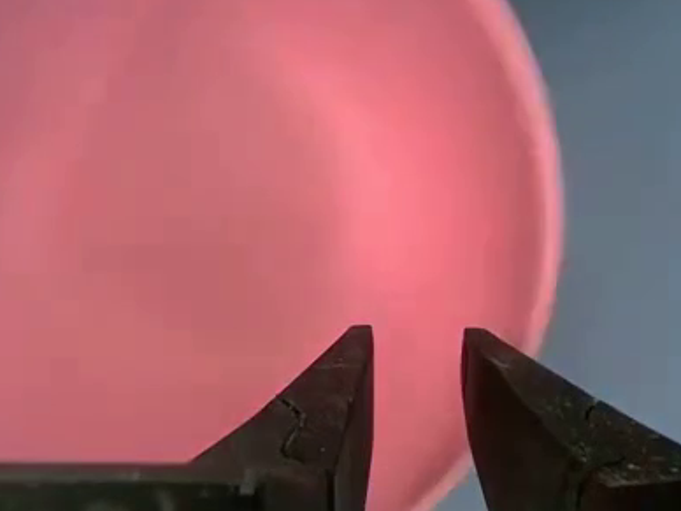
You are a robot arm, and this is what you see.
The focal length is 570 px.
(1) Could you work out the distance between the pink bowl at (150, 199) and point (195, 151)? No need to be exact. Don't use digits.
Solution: Two centimetres.
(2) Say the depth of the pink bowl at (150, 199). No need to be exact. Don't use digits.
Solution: Seventeen centimetres.
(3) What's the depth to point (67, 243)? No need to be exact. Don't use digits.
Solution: Seventeen centimetres.
